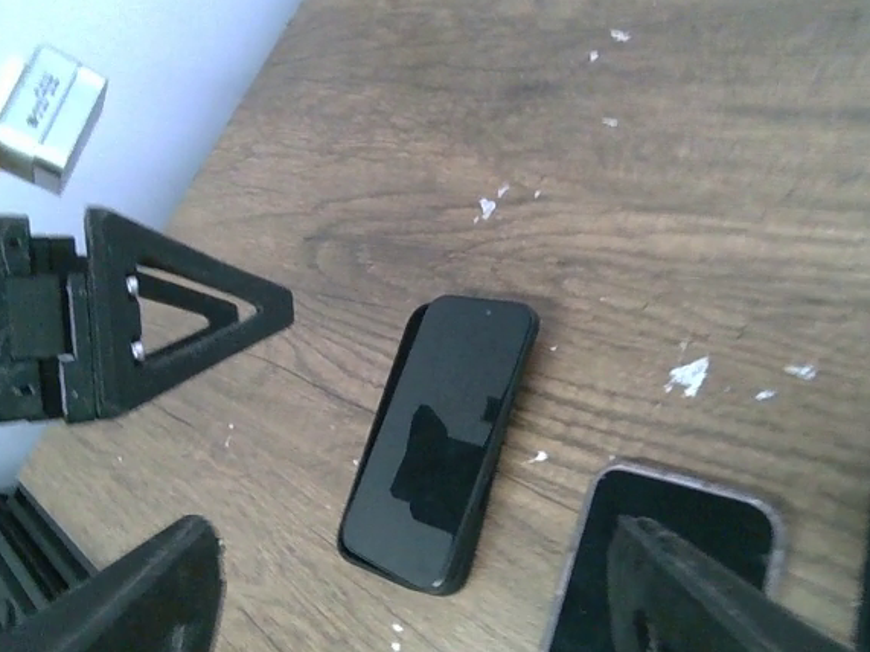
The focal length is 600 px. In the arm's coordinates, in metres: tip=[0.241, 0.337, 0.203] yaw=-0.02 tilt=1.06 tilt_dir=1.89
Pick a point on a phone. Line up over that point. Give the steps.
Phone: at (418, 497)
Where the gripper would land: (656, 633)
Error right in the picture ~ -0.096 m
Error up in the picture ~ 0.064 m
Picture right, in the arm's axes = (cos(yaw), sin(yaw)) = (cos(-0.02), sin(-0.02)) = (1.000, -0.020)
Picture up, in the arm's axes = (-sin(yaw), cos(yaw)) = (0.020, 1.000)
Move = error right * picture right + error up * picture up = -0.096 * (1.000, -0.020) + 0.064 * (0.020, 1.000) = (-0.095, 0.066) m
Target = tip + move = (0.241, 0.337) + (-0.095, 0.066) = (0.146, 0.403) m
Distance to move = sqrt((-0.095)**2 + 0.066**2) = 0.116 m
Lined up already (within 0.02 m)? 0.116 >= 0.02, so no
